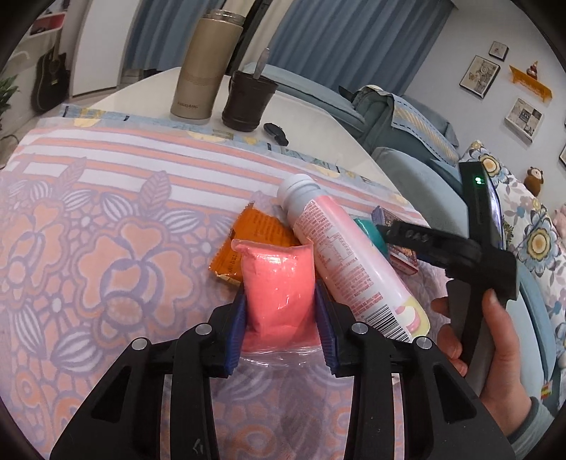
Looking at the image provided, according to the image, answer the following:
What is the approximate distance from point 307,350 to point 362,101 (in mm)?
1394

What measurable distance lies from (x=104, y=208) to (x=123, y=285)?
0.236 ft

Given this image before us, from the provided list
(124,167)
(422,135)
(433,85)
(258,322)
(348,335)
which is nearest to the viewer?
(348,335)

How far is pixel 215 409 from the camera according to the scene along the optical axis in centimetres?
8.3

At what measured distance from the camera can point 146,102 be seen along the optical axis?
283 millimetres

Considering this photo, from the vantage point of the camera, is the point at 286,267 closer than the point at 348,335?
No

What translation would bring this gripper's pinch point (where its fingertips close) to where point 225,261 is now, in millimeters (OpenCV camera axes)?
(-37, -17, 6)

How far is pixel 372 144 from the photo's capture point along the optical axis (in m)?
1.00

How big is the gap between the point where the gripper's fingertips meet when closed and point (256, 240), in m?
0.05

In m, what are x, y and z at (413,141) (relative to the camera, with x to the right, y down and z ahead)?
(0.676, -0.484, 0.912)

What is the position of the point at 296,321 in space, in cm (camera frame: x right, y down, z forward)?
(0.7, 4.5, 10.6)

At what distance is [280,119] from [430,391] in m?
0.53

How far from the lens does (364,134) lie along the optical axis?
41.88 inches

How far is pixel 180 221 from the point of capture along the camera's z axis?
0.509ft

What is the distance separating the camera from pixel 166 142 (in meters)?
0.22

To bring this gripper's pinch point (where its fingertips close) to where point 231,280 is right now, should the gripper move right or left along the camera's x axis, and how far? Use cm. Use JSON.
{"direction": "left", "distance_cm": 3.2}

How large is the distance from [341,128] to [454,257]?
0.71 meters

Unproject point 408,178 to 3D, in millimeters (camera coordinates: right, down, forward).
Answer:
(522, -234, 778)

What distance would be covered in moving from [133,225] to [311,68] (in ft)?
7.05

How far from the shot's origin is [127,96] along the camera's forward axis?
11.02 inches

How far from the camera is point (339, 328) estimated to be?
0.257ft

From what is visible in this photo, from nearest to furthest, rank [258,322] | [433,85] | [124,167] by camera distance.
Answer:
[258,322] → [124,167] → [433,85]

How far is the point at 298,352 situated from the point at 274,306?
4.3 cm

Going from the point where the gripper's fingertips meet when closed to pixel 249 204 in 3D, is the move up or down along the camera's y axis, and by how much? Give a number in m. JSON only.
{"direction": "up", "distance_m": 0.061}

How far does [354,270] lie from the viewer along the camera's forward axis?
139 mm

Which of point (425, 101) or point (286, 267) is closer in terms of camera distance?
point (286, 267)
